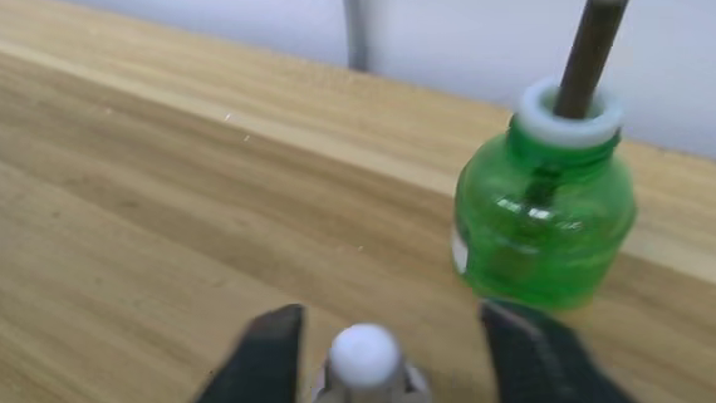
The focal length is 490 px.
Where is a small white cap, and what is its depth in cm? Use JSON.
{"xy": [364, 354], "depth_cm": 8.9}
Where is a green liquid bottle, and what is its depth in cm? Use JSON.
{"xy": [545, 210], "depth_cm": 11.3}
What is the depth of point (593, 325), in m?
0.125
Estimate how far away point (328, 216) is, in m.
0.156
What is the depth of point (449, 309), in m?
0.132
